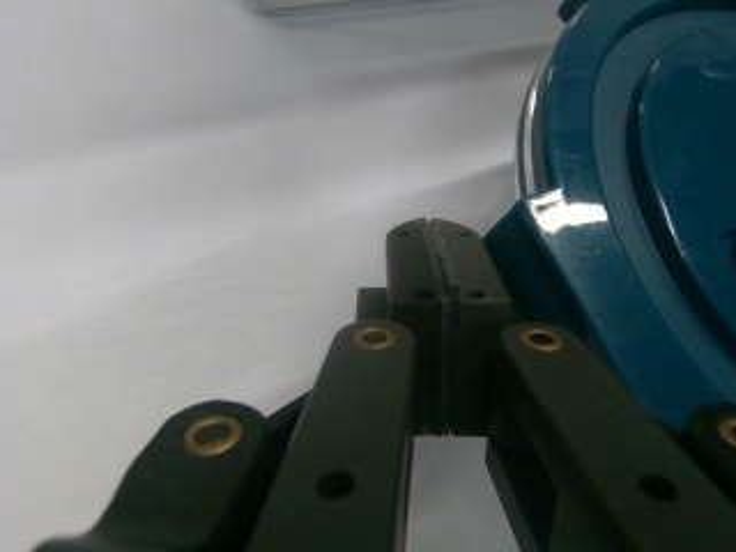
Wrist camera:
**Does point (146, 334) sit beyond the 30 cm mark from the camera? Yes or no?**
no

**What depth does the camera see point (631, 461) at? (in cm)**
about 5.3 cm

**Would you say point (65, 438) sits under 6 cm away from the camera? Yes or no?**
no

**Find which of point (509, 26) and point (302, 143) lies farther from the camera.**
point (509, 26)

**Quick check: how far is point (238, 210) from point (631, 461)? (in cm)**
about 12.2 cm

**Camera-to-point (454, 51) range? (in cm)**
about 19.2 cm

